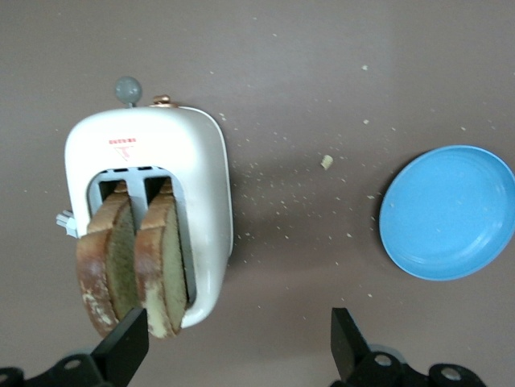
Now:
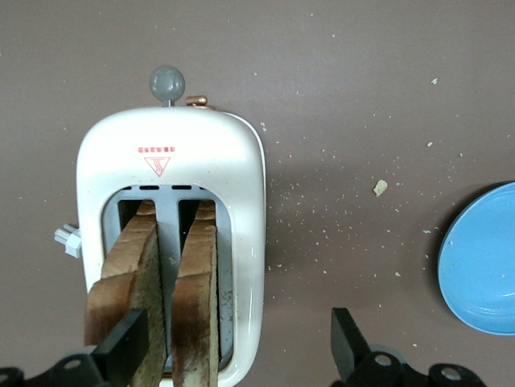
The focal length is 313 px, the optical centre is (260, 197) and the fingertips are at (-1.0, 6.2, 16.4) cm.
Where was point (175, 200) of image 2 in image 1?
[141, 178]
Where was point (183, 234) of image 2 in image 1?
[149, 203]
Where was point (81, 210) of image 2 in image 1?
[71, 192]
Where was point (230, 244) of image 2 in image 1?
[185, 209]
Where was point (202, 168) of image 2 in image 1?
[158, 153]
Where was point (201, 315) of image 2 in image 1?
[154, 251]
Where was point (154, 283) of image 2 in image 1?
[130, 241]
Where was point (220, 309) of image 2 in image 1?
[184, 260]
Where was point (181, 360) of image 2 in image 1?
[142, 281]
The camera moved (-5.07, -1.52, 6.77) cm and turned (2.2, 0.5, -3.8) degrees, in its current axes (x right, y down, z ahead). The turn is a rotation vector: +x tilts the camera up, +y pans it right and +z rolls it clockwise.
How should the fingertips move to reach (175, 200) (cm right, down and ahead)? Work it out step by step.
In image 1: (141, 178)
Lens distortion: small
Corrected for the turn = (141, 178) rotated by (-2.2, -0.5, 3.8) degrees = (139, 182)
Parallax in x = 139 − 175 = -36 px
Pixels from centre = 139 − 260 = -121 px
Depth = (focal length × move right − pixels from centre × move ahead) ÷ parallax = (313 × (-5.07) − (-121) × 6.77) ÷ (-36) = (-1586.91 − (-819.17)) ÷ (-36) = -767.74 ÷ (-36) = 21.3 cm
Right of the camera = (x − centre x) × depth ÷ focal length = (175 − 260) × 21.3 ÷ 313 = -5.8 cm
Down from the camera = (y − centre y) × depth ÷ focal length = (200 − 197) × 21.3 ÷ 313 = 0.2 cm
Offset = (right, down, depth) − fingertips = (-5.8, 0.2, 21.3) − (-1.0, 6.2, 16.4) = (-4.8, -6.0, 4.9) cm
Between the fingers? no
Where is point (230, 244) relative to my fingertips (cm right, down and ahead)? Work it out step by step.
In image 1: (185, 209)
Lens distortion: small
Corrected for the turn = (185, 209) rotated by (-2.2, -0.5, 3.8) degrees = (181, 216)
Parallax in x = 181 − 230 = -49 px
Pixels from centre = 181 − 260 = -79 px
Depth = (focal length × move right − pixels from centre × move ahead) ÷ parallax = (313 × (-5.07) − (-79) × 6.77) ÷ (-49) = (-1586.91 − (-534.83)) ÷ (-49) = -1052.08 ÷ (-49) = 21.5 cm
Right of the camera = (x − centre x) × depth ÷ focal length = (230 − 260) × 21.5 ÷ 313 = -2.1 cm
Down from the camera = (y − centre y) × depth ÷ focal length = (244 − 197) × 21.5 ÷ 313 = 3.2 cm
Offset = (right, down, depth) − fingertips = (-2.1, 3.2, 21.5) − (-1.0, 6.2, 16.4) = (-1.1, -3.0, 5.1) cm
Between the fingers? no
